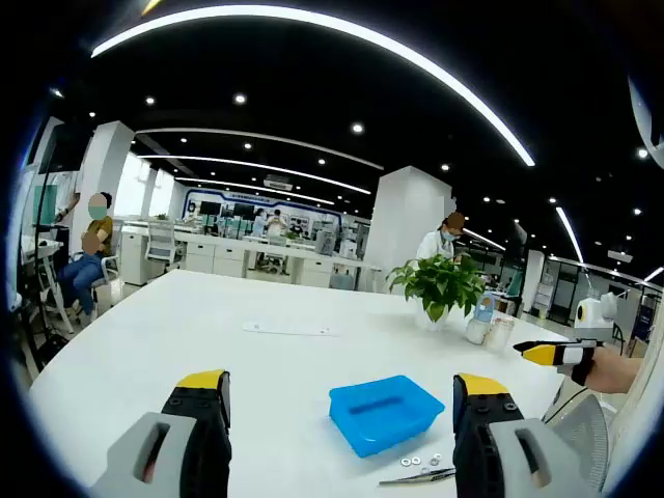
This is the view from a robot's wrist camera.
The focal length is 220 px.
Query: Point (316, 272) is how far from point (382, 388), in centimetres? Round it. Reply in plain English.
Result: About 253 centimeters, straight-line.
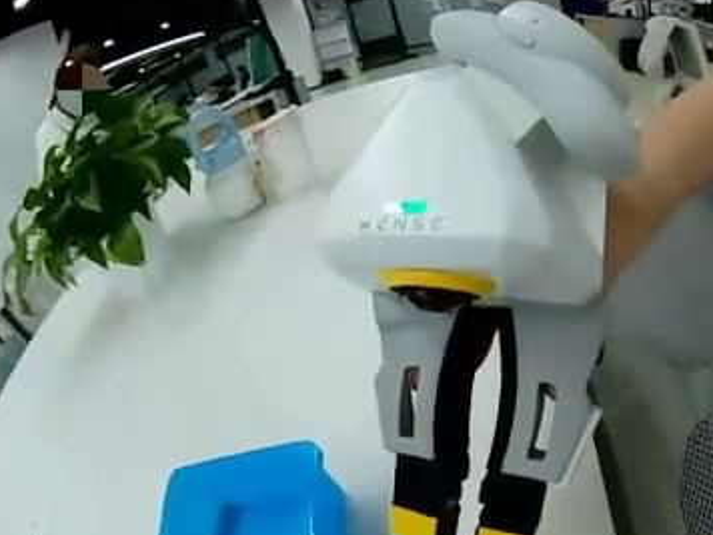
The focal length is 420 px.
Query: Point (579, 51) is how far from point (241, 409), in centimetres? Round it. Reply in plain English.
Result: About 36 centimeters, straight-line.
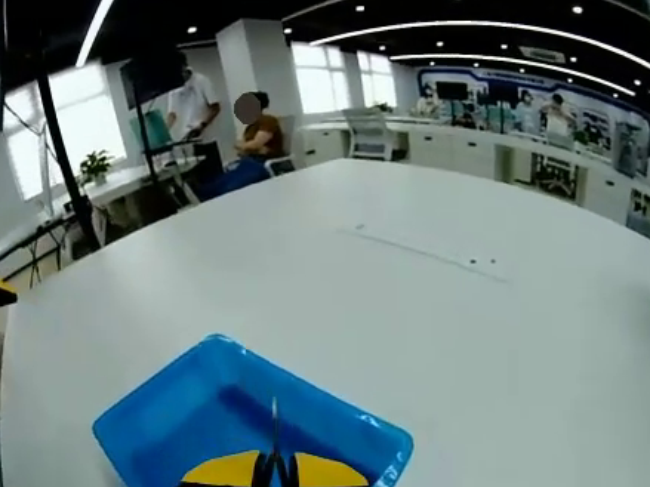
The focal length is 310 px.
Query: Point (85, 62) is how far from point (376, 110), in centimetres? Round it. Reply in plain English.
Result: About 356 centimeters, straight-line.
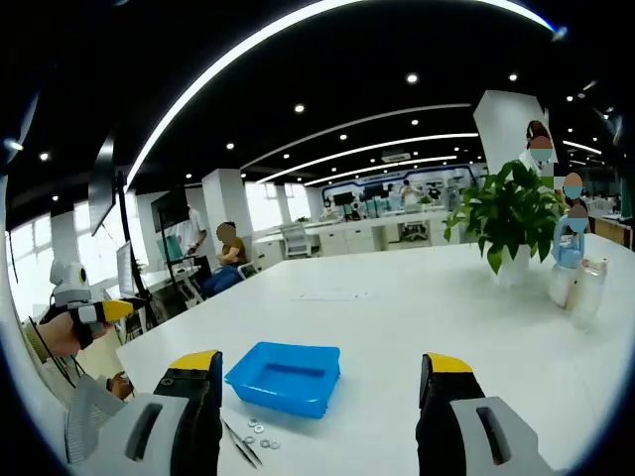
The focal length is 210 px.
Query: Point (440, 280) is how far from point (360, 196), in centimetres? Round it. Reply in plain English.
Result: About 444 centimeters, straight-line.
